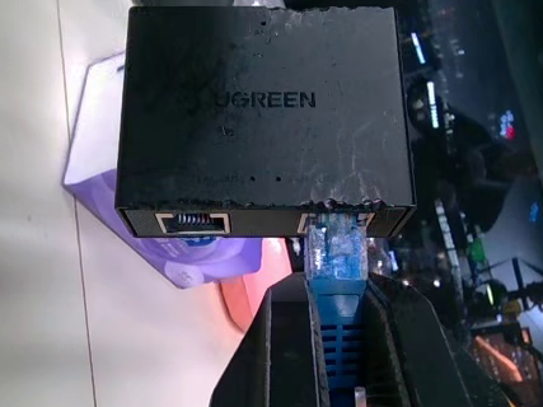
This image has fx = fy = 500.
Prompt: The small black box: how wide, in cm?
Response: 5.6 centimetres.

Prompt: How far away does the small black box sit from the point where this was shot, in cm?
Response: 9.7 centimetres.

